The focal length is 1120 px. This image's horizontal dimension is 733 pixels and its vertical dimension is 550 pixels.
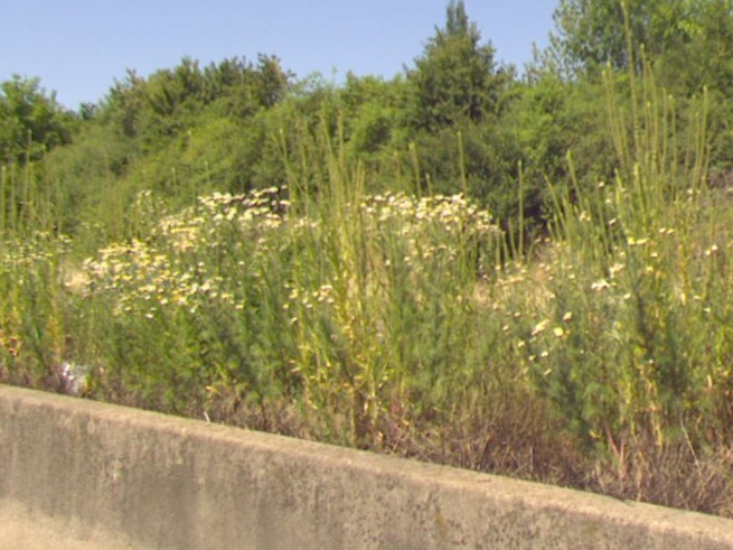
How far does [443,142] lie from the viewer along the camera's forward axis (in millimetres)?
34251

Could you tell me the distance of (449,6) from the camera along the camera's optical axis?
43.3 m

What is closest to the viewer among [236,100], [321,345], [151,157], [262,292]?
[321,345]

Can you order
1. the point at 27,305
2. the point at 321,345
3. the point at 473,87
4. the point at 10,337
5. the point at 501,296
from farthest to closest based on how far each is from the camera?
the point at 473,87, the point at 10,337, the point at 27,305, the point at 321,345, the point at 501,296

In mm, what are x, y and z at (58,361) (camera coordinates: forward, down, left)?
(5768, 403, 1479)

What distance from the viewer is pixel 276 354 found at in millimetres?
5373

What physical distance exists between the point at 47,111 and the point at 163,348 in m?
68.7

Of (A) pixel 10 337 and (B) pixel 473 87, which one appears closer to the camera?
(A) pixel 10 337

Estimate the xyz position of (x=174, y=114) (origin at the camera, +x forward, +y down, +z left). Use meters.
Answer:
(54.20, -7.41, 8.86)

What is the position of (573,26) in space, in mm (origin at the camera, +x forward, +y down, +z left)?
(47914, -10601, -9119)

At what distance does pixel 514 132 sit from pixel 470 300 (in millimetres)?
33966

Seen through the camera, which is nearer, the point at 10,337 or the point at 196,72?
the point at 10,337

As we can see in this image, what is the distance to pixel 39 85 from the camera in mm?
69780

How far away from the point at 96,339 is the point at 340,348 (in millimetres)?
1272

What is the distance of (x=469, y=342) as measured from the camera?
4.19m

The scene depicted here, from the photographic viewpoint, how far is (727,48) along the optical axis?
32189 mm

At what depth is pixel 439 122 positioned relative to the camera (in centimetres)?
3904

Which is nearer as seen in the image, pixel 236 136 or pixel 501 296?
pixel 501 296

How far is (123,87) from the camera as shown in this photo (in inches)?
2310

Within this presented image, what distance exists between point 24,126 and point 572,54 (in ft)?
119

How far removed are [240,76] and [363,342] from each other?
164ft

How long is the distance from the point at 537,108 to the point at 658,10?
1050 cm

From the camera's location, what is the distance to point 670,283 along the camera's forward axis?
11.7 ft
